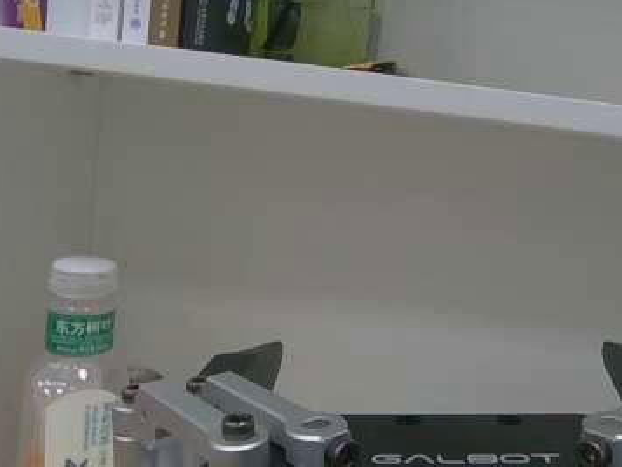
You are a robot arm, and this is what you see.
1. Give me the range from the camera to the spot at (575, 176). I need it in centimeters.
About 61.0 cm.
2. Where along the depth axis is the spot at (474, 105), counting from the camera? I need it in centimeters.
About 38.6 cm.
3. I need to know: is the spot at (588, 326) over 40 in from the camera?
No.
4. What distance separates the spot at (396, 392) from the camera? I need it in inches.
About 26.3 in.
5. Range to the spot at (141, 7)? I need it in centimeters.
About 46.0 cm.
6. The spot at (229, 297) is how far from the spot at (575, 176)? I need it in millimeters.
About 348 mm.
